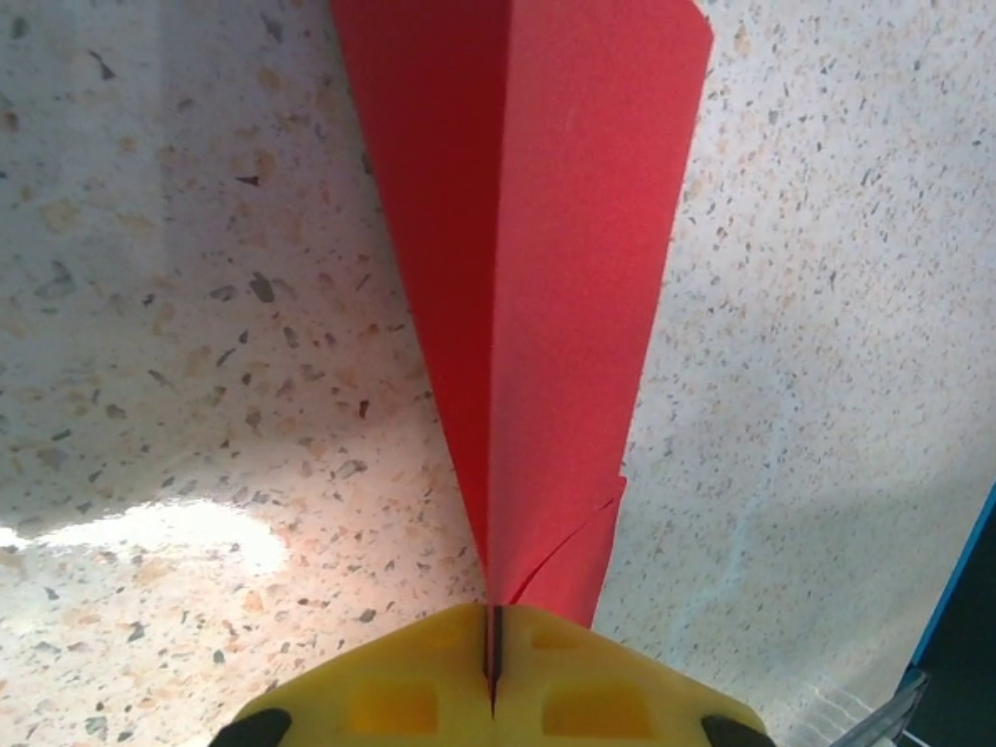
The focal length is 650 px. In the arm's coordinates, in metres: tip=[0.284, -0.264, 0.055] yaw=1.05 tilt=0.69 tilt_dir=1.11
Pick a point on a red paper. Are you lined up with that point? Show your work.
Red paper: pixel (528, 124)
Where the gripper would land, going straight down: (347, 503)
Offset right in the image ≈ 0.028 m
Offset up in the image ≈ 0.067 m
Image right, in the arm's axes = (cos(yaw), sin(yaw)) = (cos(1.05), sin(1.05)) = (0.498, 0.867)
Image up, in the arm's axes = (-sin(yaw), cos(yaw)) = (-0.867, 0.498)
Move = offset right * image right + offset up * image up = 0.028 * (0.498, 0.867) + 0.067 * (-0.867, 0.498) = (-0.044, 0.058) m
New position = tip + move = (0.284, -0.264) + (-0.044, 0.058) = (0.240, -0.206) m
Length of the move = sqrt((-0.044)^2 + 0.058^2) = 0.073 m
Lined up (within 0.02 m)? 0.073 >= 0.02, so no
